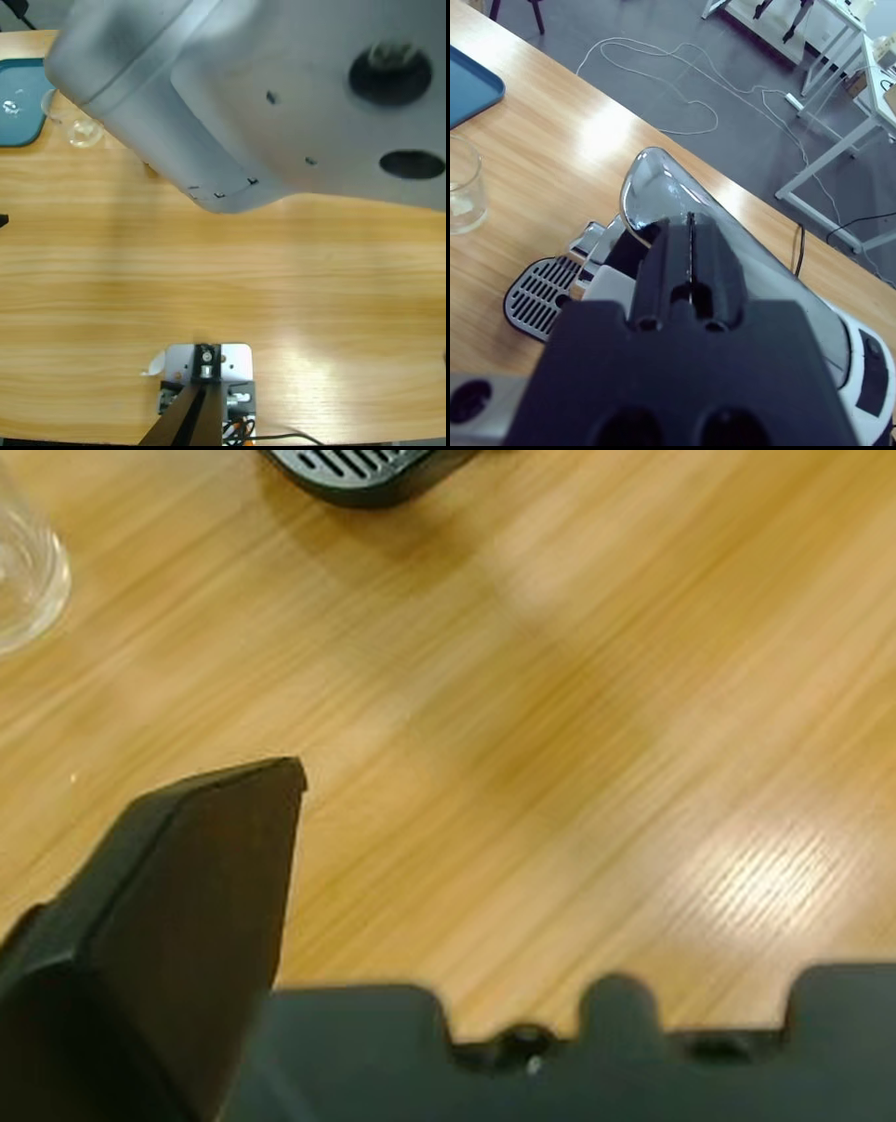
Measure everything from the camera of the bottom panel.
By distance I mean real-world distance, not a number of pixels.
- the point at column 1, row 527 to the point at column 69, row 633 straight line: 5.2 cm.
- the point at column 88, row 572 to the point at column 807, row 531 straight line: 31.0 cm.
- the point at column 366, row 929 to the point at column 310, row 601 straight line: 13.6 cm.
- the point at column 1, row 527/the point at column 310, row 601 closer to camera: The point at column 1, row 527.
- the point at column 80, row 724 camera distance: 32.5 cm.
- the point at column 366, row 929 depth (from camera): 30.3 cm.
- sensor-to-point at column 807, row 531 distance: 35.5 cm.
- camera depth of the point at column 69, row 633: 33.4 cm.
